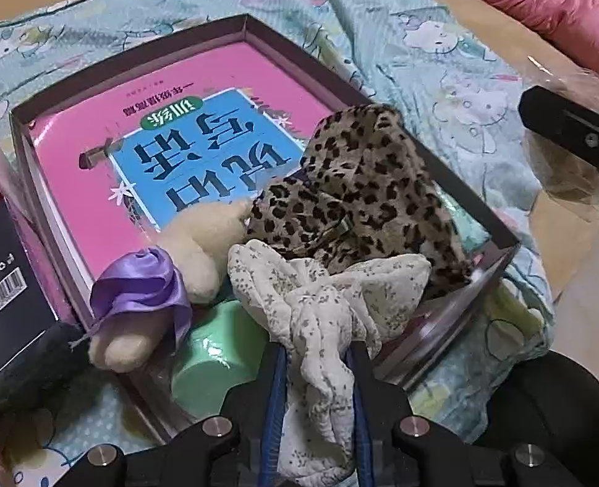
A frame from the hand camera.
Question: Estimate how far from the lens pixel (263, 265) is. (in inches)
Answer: 4.9 inches.

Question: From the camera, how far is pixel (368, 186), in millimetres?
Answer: I'd estimate 149 millimetres.

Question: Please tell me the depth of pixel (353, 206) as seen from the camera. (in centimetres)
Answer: Depth: 15.1 centimetres.

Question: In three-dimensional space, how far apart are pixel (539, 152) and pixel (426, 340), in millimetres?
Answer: They're about 114 millimetres apart.

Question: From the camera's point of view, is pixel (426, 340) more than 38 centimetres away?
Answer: No

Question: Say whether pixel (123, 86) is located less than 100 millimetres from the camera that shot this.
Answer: No

